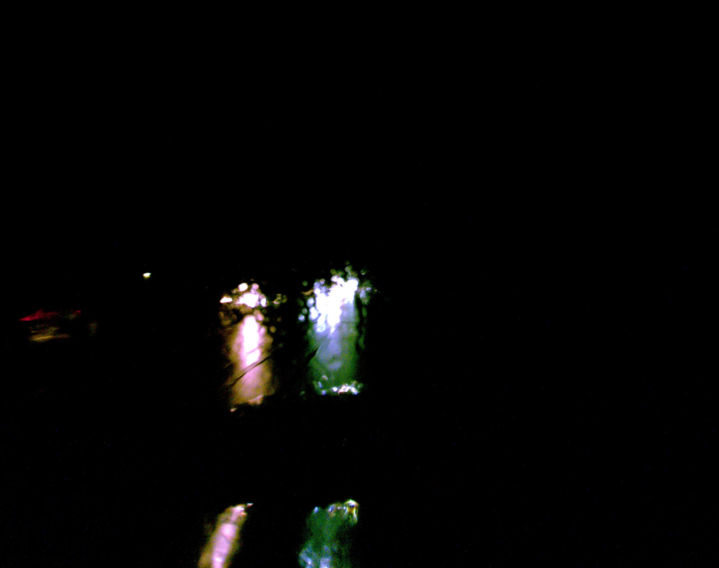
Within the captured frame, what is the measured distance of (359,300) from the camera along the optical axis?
28022 millimetres

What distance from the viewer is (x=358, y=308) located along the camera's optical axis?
17810 mm

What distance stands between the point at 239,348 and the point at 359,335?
3.36m

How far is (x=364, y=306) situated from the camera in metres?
19.7

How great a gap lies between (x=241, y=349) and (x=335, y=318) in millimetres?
6303

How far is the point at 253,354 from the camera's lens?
633 cm

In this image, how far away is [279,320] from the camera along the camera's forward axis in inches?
465

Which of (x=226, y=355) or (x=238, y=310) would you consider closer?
(x=226, y=355)

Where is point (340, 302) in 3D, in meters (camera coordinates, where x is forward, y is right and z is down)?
(25.19, -2.24, 1.84)

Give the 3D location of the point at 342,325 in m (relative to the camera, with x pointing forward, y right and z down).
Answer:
(10.37, -0.84, 1.64)

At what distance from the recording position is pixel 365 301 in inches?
1030

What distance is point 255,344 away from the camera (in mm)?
7136

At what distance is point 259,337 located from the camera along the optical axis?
26.6ft

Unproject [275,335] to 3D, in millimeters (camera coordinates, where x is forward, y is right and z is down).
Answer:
(8429, -2794, 1635)

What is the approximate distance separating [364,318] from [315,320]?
7.16ft

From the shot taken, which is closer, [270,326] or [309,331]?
[309,331]

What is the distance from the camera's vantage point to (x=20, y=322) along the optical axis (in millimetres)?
5376

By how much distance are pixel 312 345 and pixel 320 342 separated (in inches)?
15.0

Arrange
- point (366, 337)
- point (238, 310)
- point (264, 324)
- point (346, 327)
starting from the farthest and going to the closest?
1. point (238, 310)
2. point (264, 324)
3. point (346, 327)
4. point (366, 337)

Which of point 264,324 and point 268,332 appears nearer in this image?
point 268,332

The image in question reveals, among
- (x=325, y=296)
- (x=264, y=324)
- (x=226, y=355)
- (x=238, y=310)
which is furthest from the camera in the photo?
(x=325, y=296)

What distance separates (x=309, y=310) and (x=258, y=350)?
10.7 meters

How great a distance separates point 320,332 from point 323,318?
4.39 meters
